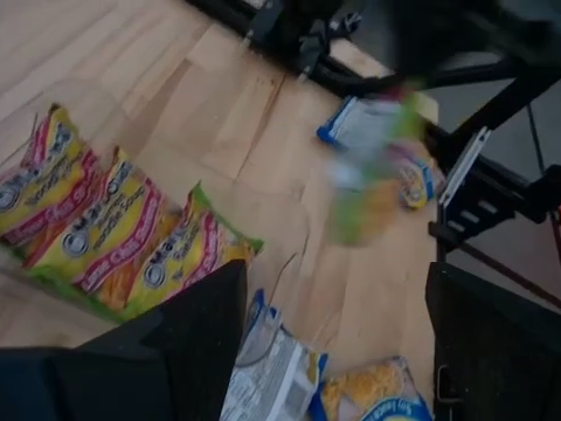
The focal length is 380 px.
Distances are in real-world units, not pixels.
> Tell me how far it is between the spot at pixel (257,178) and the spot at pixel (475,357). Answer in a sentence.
As the crow flies, the spot at pixel (257,178) to the spot at pixel (475,357) is 44.7 cm.
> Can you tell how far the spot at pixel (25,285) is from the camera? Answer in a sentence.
The distance between the lens and the spot at pixel (25,285) is 34.4 cm.
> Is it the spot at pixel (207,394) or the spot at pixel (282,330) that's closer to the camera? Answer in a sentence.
Out of the spot at pixel (207,394) and the spot at pixel (282,330), closest to the camera is the spot at pixel (207,394).
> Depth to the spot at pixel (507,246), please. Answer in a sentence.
The range from the camera to the spot at pixel (507,246) is 228.4 cm.
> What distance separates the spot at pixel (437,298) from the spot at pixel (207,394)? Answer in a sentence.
The estimated distance from the spot at pixel (207,394) to the spot at pixel (437,298) is 6.2 cm.
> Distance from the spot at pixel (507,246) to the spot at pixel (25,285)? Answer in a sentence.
The segment joining the spot at pixel (25,285) and the spot at pixel (507,246) has a length of 256.1 cm.
